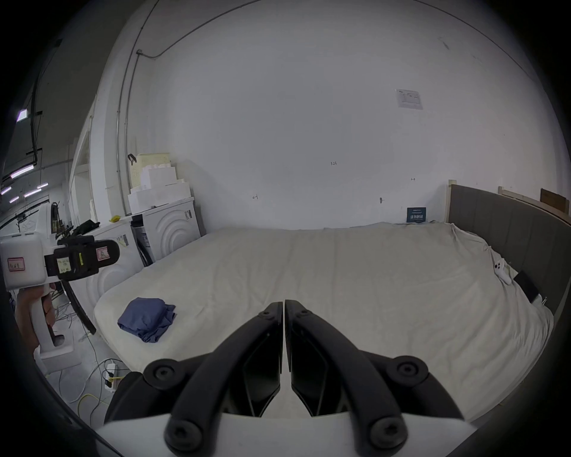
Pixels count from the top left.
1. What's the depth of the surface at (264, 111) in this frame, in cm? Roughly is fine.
Approximately 113cm
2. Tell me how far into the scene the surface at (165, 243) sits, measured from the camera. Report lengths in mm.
Approximately 1097mm
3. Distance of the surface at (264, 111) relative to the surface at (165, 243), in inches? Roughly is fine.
Approximately 51in
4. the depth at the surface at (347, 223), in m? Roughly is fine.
Approximately 1.24m
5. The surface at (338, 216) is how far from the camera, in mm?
Approximately 1241mm
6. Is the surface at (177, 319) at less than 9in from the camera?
No
